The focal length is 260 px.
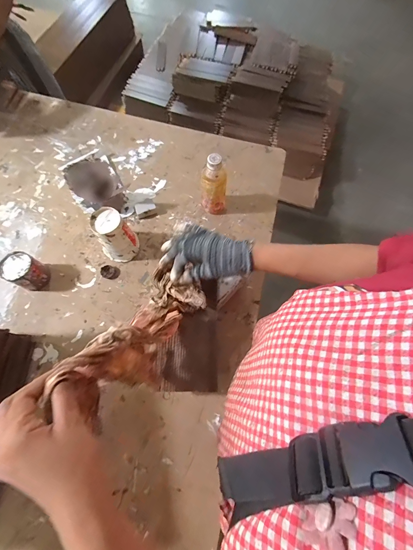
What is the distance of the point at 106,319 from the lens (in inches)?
23.45

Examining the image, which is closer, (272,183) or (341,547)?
(341,547)

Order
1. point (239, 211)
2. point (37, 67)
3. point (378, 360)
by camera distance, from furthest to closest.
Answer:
point (37, 67), point (239, 211), point (378, 360)

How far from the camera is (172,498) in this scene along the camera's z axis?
487mm

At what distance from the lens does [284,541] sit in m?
0.177

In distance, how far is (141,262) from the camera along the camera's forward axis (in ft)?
2.119

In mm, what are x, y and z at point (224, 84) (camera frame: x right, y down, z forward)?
(111, -1160, 1530)

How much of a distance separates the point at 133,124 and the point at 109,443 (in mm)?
817

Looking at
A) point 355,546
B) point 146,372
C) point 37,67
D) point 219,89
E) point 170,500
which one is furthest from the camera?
point 219,89

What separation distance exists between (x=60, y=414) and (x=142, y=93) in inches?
72.99

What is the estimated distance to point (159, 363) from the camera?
491 millimetres

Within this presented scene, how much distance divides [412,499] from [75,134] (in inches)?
37.88

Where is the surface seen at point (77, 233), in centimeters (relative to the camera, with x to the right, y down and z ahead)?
(-32.3, -10.8, 67.0)

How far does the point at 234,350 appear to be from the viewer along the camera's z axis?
1.862ft

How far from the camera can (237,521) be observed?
215mm

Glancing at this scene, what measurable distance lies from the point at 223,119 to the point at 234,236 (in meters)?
1.201

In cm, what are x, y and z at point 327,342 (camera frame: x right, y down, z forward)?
(10.2, 5.5, 22.3)

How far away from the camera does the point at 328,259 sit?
1.362 feet

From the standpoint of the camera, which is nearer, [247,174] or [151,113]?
[247,174]

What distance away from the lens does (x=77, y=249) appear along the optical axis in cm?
65.1

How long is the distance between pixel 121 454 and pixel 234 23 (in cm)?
238.2

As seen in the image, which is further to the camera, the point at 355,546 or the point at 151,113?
the point at 151,113

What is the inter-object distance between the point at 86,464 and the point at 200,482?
0.322m
